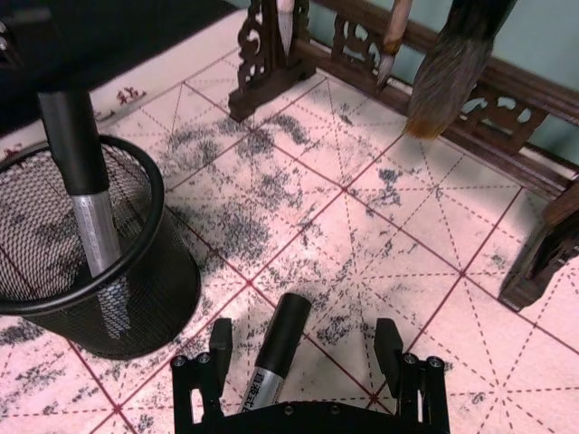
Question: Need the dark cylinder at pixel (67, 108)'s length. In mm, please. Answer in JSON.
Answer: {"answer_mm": 44}

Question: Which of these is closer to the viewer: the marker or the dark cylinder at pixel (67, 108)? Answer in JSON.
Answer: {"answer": "dark cylinder"}

